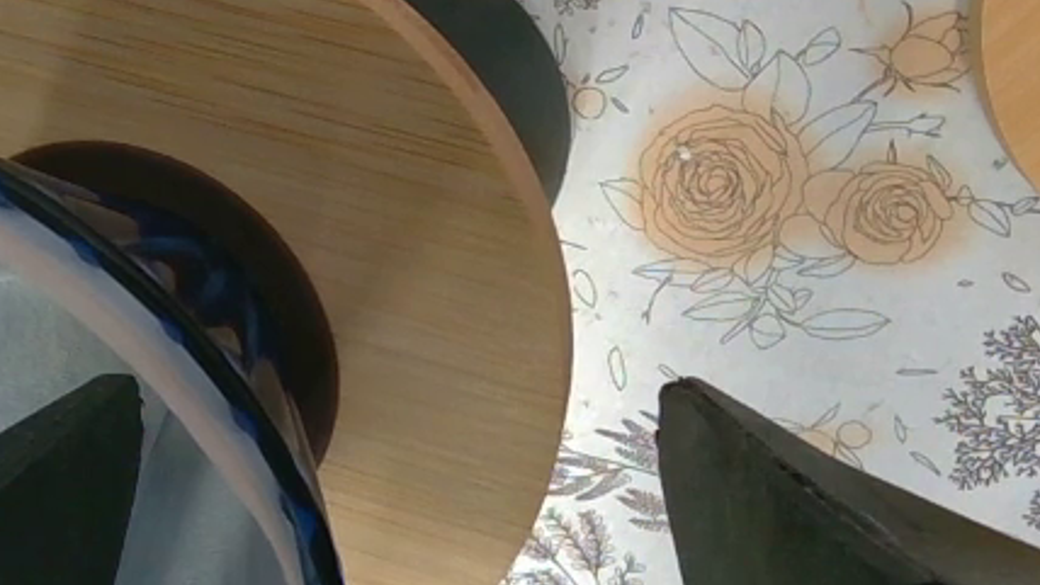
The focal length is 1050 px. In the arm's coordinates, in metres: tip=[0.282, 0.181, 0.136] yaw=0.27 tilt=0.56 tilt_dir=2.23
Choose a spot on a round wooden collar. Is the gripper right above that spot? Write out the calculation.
Round wooden collar: at (139, 23)
Spot straight below the gripper: (398, 396)
Gap right in the image ≈ -0.029 m
Gap up in the image ≈ 0.053 m
Image right, in the arm's axes = (cos(yaw), sin(yaw)) = (cos(0.27), sin(0.27)) = (0.964, 0.267)
Image up, in the arm's axes = (-sin(yaw), cos(yaw)) = (-0.267, 0.964)
Move = gap right · image right + gap up · image up = -0.029 · (0.964, 0.267) + 0.053 · (-0.267, 0.964) = (-0.042, 0.043) m
Target = tip + move = (0.282, 0.181) + (-0.042, 0.043) = (0.240, 0.224) m
Length of the move = √((-0.042)² + 0.043²) = 0.060 m
Lined up (within 0.02 m)? 0.060 ≥ 0.02, so no
